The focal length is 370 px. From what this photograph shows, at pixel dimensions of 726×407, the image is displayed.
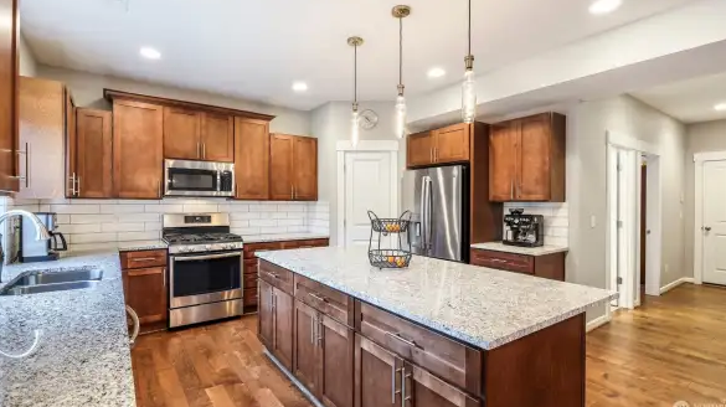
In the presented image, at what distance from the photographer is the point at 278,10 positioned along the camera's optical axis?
8.27 feet

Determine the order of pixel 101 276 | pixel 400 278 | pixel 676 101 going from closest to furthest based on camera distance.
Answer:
1. pixel 400 278
2. pixel 101 276
3. pixel 676 101

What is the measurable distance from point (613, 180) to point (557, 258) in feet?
4.61

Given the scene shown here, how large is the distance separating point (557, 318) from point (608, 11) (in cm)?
223

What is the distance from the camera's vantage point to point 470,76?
1.89 meters

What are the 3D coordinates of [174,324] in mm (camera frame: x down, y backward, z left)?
(1219, -3676, 1899)

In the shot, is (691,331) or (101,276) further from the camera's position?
(691,331)

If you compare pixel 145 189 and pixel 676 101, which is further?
pixel 676 101

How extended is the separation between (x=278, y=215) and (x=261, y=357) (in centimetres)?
224

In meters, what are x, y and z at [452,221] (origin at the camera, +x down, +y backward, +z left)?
(0.20, -4.08, -0.99)

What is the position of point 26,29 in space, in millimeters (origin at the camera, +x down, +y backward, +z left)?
(-1310, -2757, 2530)

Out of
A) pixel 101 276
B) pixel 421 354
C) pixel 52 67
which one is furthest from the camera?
pixel 52 67

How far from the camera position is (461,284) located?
191 centimetres

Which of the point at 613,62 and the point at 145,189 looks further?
the point at 145,189

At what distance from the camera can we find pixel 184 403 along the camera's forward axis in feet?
7.84

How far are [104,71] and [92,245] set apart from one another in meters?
1.76

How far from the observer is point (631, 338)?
358 cm

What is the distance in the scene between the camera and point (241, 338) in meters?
3.49

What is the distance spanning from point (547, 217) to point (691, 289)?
11.6 feet

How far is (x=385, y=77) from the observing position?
3.83 metres

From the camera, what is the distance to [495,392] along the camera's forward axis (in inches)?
49.2

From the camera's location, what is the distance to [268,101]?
4689 mm

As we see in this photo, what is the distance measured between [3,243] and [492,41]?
3837 mm
